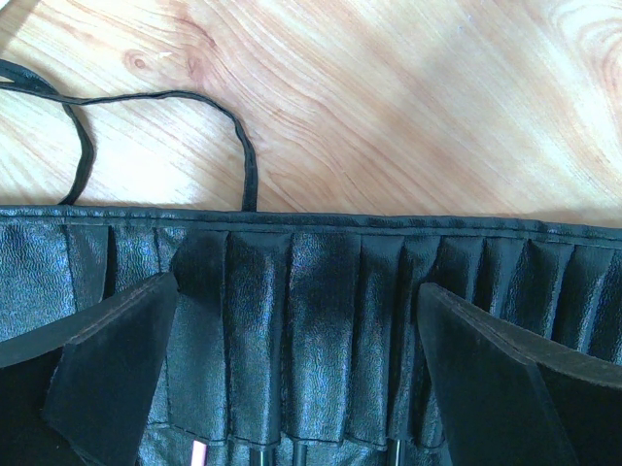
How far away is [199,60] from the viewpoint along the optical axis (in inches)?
5.28

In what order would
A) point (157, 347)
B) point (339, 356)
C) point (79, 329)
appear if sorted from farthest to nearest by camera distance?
point (339, 356) > point (157, 347) > point (79, 329)

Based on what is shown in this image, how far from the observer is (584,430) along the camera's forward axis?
0.06 m

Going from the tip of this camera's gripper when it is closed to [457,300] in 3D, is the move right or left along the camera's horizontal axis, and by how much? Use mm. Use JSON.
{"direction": "right", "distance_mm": 48}

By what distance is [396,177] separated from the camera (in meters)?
0.14

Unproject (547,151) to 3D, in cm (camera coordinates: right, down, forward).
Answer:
(7.8, -2.7, 14.1)

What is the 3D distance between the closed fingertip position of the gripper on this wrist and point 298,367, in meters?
0.03

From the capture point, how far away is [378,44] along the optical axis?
0.13m

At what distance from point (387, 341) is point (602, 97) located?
0.349 ft

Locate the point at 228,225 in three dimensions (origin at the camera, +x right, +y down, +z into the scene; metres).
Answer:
(-0.028, -0.002, 0.143)

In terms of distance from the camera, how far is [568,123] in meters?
0.14

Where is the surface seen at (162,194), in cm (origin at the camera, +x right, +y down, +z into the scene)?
(-5.2, -1.3, 14.5)

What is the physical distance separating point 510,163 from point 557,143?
0.053 feet

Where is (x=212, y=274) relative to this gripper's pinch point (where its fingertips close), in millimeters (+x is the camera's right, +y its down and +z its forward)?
(-28, -6, -5)

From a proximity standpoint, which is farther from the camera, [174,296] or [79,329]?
[174,296]

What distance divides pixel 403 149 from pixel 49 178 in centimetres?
12.3

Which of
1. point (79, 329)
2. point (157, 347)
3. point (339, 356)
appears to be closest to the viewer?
point (79, 329)

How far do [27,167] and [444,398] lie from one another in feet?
0.51

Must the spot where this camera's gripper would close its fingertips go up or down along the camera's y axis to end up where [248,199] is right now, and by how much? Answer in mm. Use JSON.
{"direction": "up", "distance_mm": 32}

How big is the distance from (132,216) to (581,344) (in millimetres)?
157

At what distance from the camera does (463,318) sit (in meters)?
0.11

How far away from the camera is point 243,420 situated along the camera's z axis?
0.515 ft

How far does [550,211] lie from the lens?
0.15 meters

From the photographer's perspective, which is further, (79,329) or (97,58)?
(97,58)

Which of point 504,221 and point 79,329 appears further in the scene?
point 504,221

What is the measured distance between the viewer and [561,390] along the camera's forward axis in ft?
0.23

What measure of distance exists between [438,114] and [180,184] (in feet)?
0.29
